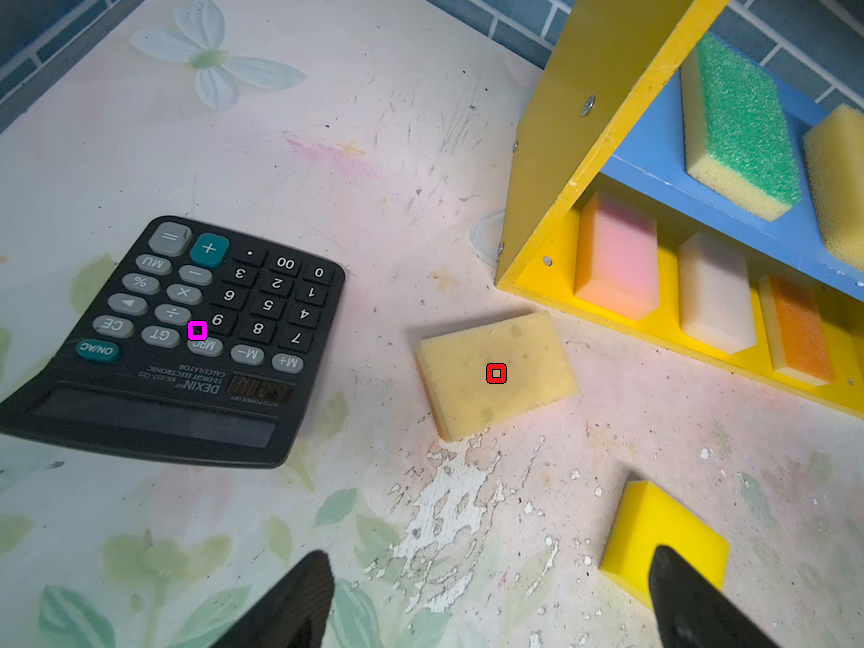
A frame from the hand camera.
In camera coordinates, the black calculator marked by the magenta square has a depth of 0.211 meters.
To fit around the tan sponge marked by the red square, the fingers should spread 0.069 meters.
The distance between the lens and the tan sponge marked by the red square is 0.274 meters.
